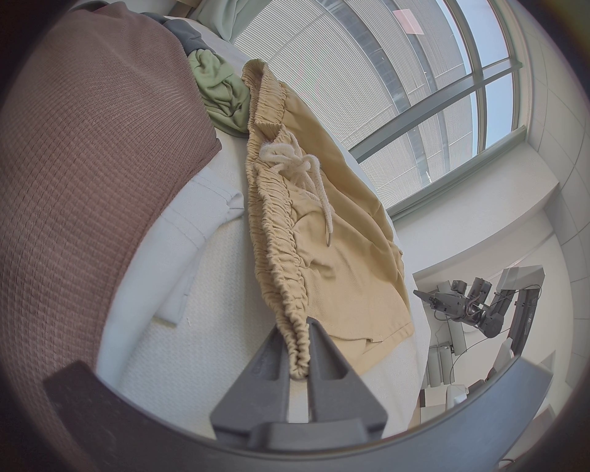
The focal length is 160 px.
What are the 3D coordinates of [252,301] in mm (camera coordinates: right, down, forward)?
(-24, 38, 87)

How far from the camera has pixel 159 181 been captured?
0.052 metres

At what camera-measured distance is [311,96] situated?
89.7 centimetres

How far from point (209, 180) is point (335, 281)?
13.0 centimetres

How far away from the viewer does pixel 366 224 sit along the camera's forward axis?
212 millimetres

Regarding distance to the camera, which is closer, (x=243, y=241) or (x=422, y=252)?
(x=243, y=241)

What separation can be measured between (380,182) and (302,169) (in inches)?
71.23

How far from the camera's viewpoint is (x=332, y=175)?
0.187 meters

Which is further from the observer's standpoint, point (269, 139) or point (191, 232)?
point (269, 139)

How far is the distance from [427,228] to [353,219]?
2079 mm

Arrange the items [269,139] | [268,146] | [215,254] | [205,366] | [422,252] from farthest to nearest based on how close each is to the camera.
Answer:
[422,252] > [269,139] > [268,146] > [215,254] > [205,366]

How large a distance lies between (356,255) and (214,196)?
0.627ft

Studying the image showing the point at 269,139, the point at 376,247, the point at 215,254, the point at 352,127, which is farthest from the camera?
the point at 352,127

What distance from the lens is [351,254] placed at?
0.197 meters

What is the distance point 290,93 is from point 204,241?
173mm

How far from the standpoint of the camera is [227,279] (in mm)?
82

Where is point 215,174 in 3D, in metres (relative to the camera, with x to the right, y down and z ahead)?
(-0.051, -0.040, 0.092)

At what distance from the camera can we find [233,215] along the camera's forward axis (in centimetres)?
9.5

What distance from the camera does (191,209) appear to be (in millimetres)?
68

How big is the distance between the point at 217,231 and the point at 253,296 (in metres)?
0.044

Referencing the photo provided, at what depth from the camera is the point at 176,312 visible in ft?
0.178

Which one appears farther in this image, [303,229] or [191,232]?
[303,229]

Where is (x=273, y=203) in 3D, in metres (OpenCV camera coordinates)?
(-0.014, -0.021, 0.100)
